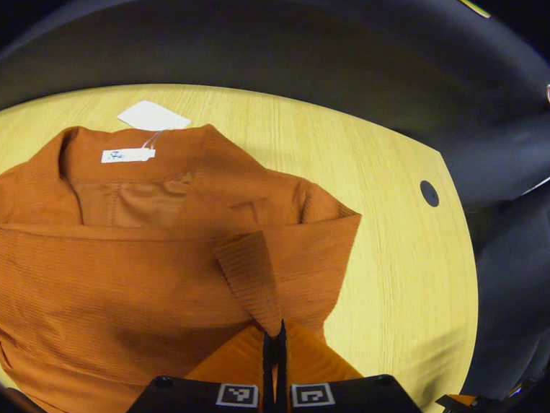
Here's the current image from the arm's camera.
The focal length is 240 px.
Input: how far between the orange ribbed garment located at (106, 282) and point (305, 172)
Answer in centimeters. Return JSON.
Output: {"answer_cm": 24.2}
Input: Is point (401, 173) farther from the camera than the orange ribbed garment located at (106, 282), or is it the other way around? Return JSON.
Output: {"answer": "point (401, 173)"}
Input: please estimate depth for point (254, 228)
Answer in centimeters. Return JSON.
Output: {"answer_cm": 20.6}
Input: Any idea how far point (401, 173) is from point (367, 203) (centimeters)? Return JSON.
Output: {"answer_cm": 11.2}
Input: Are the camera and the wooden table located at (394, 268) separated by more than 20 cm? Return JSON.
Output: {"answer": true}
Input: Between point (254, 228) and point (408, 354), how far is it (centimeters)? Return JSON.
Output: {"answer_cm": 28.7}
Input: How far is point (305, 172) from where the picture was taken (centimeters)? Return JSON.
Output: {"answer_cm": 26.5}
